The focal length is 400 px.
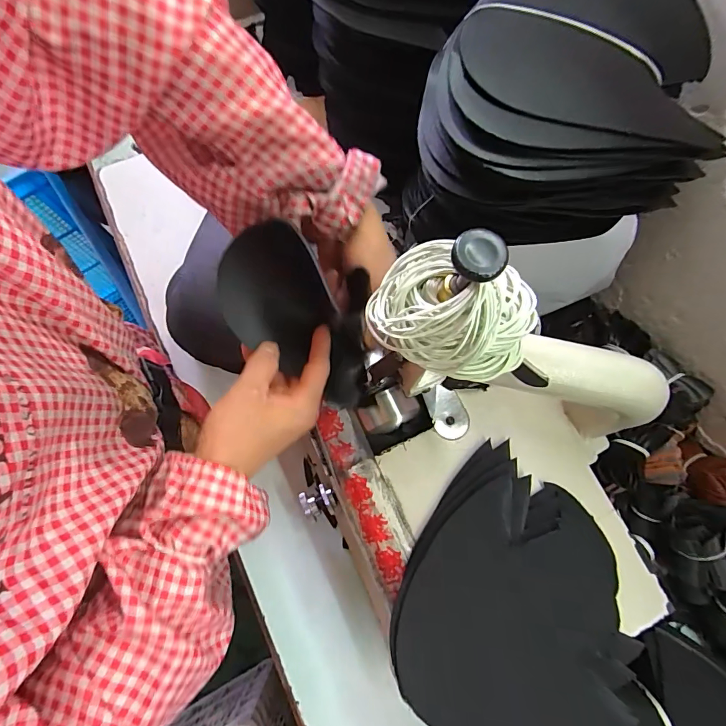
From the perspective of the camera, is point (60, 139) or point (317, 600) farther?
point (317, 600)

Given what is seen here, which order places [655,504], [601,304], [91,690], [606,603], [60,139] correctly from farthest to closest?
[601,304]
[655,504]
[606,603]
[60,139]
[91,690]

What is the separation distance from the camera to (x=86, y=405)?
0.251 meters

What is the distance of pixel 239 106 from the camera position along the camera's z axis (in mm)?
260

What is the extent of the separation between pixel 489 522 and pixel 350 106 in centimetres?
50.2

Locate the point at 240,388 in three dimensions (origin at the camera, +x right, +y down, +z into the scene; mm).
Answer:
(-86, 18, 281)

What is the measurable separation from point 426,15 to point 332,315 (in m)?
0.320

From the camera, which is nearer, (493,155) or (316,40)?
(493,155)

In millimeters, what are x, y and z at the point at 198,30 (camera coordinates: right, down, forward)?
(-96, -193, 234)

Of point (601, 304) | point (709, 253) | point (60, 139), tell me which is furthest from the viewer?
point (601, 304)

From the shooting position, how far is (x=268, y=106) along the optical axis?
262 mm

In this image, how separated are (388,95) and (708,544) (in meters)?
0.590

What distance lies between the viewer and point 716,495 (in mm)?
426

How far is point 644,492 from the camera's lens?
1.410ft

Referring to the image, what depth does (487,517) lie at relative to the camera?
0.341 m

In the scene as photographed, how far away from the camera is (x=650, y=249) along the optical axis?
17.14 inches

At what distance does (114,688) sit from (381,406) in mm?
261

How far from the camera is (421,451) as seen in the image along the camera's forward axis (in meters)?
0.363

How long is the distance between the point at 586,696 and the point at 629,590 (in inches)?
3.44

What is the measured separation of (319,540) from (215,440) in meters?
0.259

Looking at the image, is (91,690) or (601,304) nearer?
(91,690)

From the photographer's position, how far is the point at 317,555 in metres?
0.469

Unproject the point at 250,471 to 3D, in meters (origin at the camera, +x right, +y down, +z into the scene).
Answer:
(-0.079, 0.076, 0.282)
